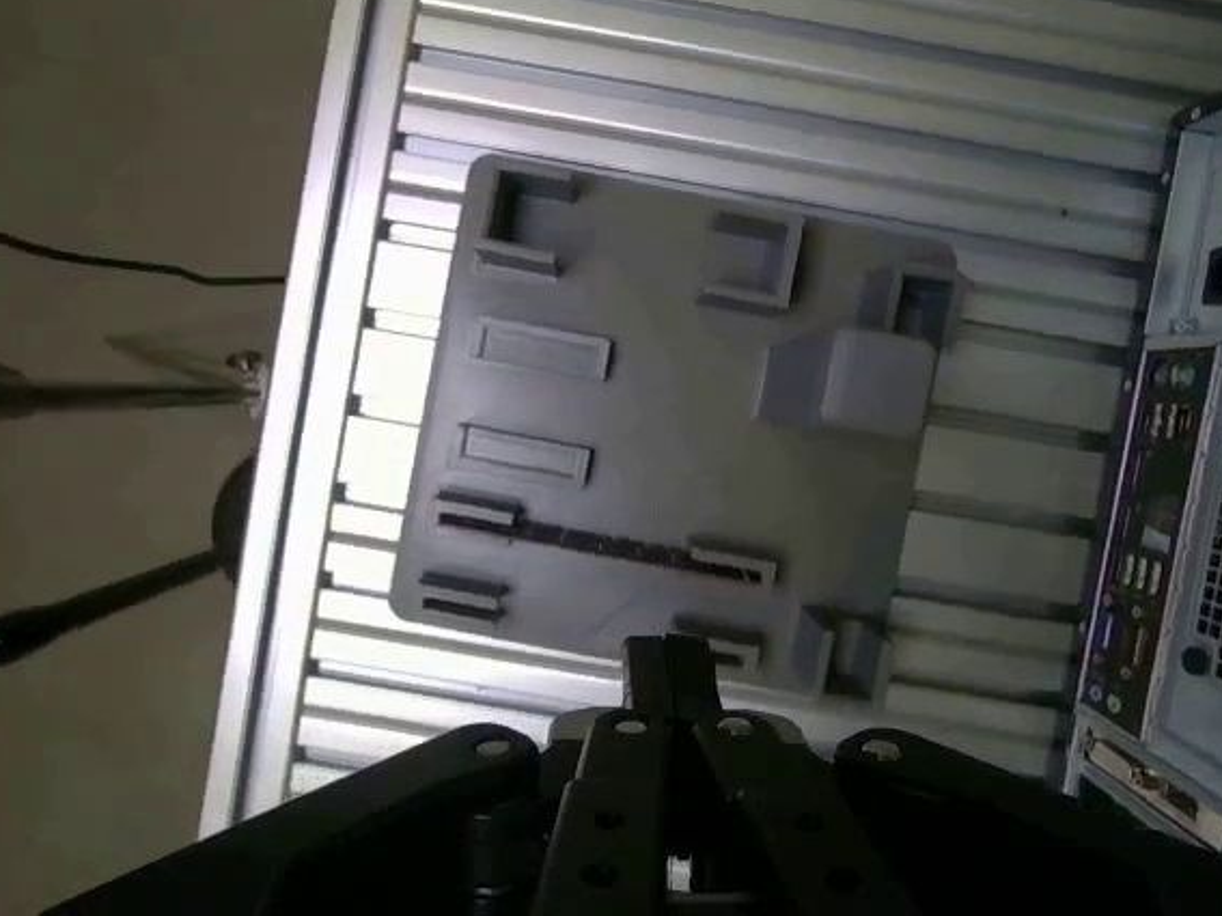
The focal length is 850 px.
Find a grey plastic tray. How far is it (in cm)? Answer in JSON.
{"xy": [677, 399], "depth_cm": 37.0}
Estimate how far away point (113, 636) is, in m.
1.167
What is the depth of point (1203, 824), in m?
0.290
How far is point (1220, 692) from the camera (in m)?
0.294
